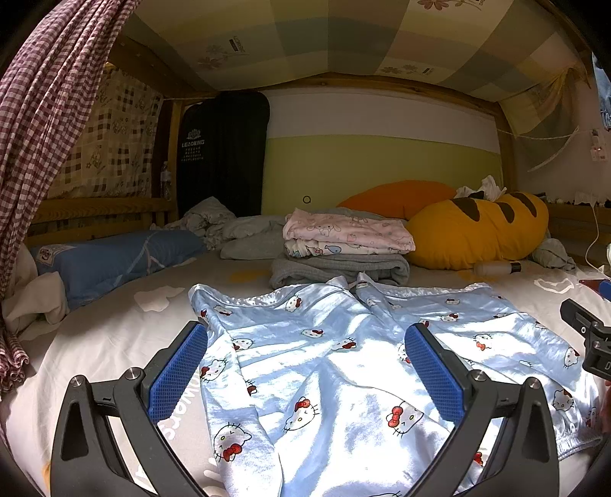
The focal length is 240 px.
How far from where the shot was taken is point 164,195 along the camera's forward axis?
108.4 centimetres

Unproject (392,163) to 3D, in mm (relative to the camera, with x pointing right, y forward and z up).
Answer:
(449, 1071, 462)

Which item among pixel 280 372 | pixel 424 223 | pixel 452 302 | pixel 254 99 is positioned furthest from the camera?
pixel 254 99

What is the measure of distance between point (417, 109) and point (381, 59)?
0.41 m

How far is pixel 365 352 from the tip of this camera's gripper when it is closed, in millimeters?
102

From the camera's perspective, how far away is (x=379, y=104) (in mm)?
1012

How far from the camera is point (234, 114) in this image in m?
0.99

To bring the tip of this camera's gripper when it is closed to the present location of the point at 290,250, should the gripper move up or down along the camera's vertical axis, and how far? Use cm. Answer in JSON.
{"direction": "up", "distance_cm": 4.2}

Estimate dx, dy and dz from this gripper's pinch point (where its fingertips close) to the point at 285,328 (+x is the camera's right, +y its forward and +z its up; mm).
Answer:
(-24, 164, -63)

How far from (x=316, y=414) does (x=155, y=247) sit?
0.67 metres

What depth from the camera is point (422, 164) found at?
3.470 feet

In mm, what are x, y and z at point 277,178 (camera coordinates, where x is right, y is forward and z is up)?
(-137, 1129, 380)

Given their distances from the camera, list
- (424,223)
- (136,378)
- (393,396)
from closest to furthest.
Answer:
(136,378)
(393,396)
(424,223)

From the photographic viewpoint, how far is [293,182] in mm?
1128

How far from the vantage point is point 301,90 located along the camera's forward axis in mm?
1013

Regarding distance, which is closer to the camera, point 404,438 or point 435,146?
point 404,438

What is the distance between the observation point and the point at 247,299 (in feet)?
1.28

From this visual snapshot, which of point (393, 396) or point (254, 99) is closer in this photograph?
point (393, 396)

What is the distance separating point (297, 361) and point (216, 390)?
9.3 centimetres

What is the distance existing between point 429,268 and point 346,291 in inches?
14.56

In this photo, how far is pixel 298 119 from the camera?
1054 millimetres

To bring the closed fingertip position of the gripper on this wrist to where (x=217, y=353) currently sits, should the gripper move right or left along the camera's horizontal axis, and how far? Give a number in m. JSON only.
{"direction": "left", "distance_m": 0.082}

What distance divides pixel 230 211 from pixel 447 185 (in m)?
1.12

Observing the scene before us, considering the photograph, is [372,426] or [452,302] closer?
[372,426]

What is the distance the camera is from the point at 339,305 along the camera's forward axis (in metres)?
0.32

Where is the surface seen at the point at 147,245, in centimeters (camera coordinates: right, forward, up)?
(-46.6, 58.6, 2.6)

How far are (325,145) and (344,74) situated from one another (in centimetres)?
42.0
